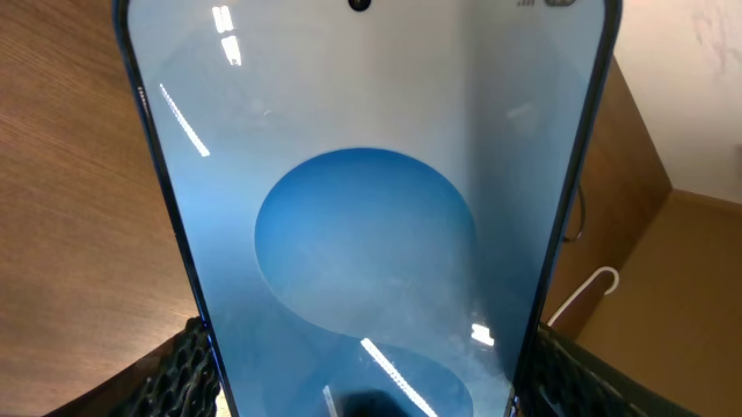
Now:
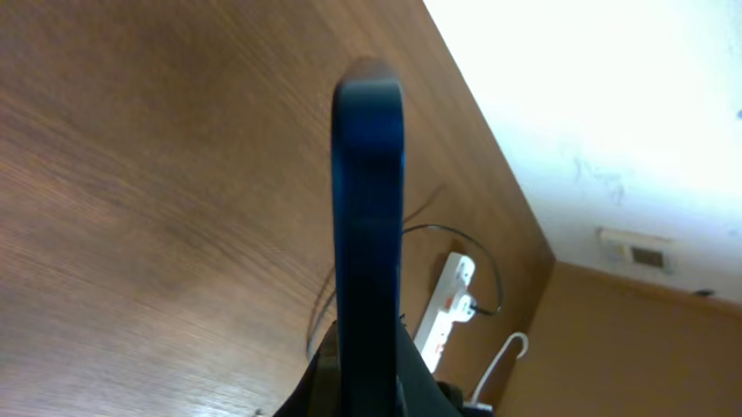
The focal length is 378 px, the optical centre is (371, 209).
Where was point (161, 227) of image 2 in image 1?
hidden
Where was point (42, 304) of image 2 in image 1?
[82, 194]
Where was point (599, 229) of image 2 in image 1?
[739, 148]
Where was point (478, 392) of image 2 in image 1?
[552, 323]
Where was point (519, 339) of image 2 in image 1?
[609, 274]
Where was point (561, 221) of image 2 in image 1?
[685, 137]
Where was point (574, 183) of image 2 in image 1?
[711, 82]
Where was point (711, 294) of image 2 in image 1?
out of view
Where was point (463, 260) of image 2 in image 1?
hidden
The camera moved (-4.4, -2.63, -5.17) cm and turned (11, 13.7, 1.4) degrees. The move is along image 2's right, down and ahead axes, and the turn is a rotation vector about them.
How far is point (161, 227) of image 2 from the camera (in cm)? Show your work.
Match in image 1: hidden, so can't triangulate
Depth by eye ≈ 33.1 cm
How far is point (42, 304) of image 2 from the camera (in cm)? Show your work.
Match in image 1: (82, 194)
Lens distortion: small
With the camera's turn undone = (82, 194) rotated by (-11, -13.7, -1.4) degrees = (-103, 284)
Parallax in x = -103 - 42 = -145 px
Pixels from centre = -103 - 371 = -474 px
Depth = (focal length × move right - pixels from centre × move ahead) / parallax = (378 × (-4.4) - (-474) × (-5.17)) / (-145) = (-1663.2 - 2450.58) / (-145) = -4113.78 / (-145) = 28.4 cm
